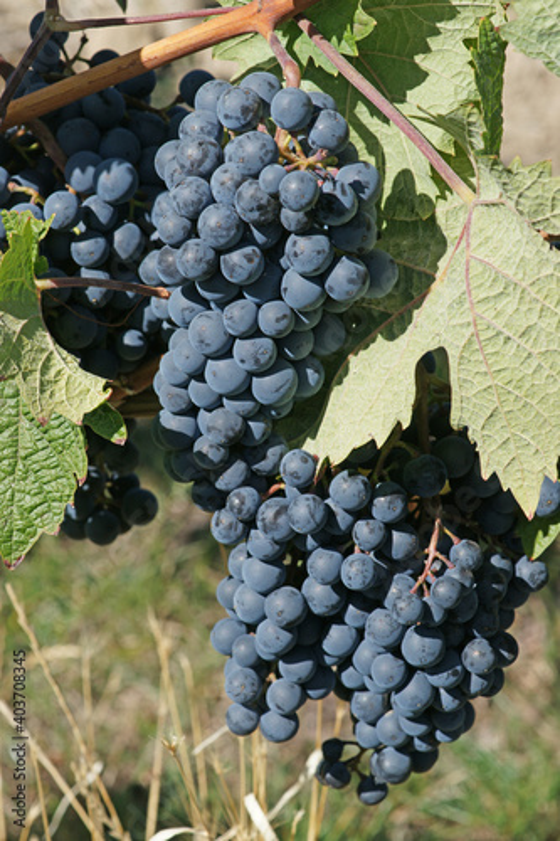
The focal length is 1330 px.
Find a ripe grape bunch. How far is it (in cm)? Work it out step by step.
Pixel: (256, 275)
Opposite edges: (216, 534), (276, 79)
Span in pixels = √((276 - 216)² + (534 - 79)²) = 459 px
Real span ≈ 15.0 cm
Depth = focal length · real span / span in pixels = 1330 · 15.0 / 459 = 43.5 cm
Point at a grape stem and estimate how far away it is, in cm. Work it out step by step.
Pixel: (387, 110)
Opposite edges: (296, 15), (473, 200)
Span in pixels = √((473 - 296)² + (200 - 15)²) = 256 px
Real span ≈ 8.4 cm
Depth = focal length · real span / span in pixels = 1330 · 8.4 / 256 = 43.6 cm
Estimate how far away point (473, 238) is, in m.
0.454
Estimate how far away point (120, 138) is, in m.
0.489
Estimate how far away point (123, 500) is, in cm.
57.8
